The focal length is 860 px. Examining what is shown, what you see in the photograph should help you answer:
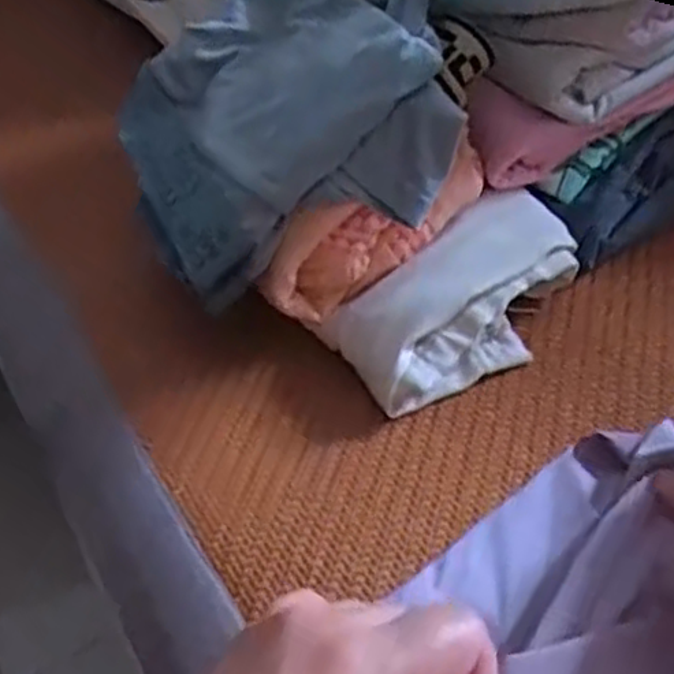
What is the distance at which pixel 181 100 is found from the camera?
0.454 meters

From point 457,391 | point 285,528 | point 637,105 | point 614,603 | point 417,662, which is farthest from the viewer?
point 637,105

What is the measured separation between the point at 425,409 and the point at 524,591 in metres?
0.101

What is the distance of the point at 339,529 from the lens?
0.356 metres

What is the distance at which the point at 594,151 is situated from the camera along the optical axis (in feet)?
1.498

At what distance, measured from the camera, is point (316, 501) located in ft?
1.206

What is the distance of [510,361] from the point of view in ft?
1.340

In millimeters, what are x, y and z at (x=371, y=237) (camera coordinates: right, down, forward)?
(16, -47, 402)

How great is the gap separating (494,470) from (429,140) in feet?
0.473

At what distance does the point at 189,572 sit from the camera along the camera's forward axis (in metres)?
0.346

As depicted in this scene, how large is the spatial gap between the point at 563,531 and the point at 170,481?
0.167 m

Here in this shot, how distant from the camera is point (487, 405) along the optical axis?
39.9 cm

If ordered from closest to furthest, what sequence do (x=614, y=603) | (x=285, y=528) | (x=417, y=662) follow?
(x=417, y=662), (x=614, y=603), (x=285, y=528)

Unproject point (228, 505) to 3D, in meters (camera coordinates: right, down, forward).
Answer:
(-0.046, 0.072, 0.369)

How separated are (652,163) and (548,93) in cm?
8.1

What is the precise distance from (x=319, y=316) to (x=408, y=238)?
0.057 m

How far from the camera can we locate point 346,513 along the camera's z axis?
0.362m

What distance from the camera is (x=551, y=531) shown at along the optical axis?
0.346m

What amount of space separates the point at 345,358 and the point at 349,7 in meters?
0.166

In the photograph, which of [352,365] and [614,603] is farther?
[352,365]

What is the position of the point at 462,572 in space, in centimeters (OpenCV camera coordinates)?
(4.8, 9.0, 33.2)

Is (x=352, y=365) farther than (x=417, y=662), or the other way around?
(x=352, y=365)

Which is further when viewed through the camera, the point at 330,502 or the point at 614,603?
the point at 330,502
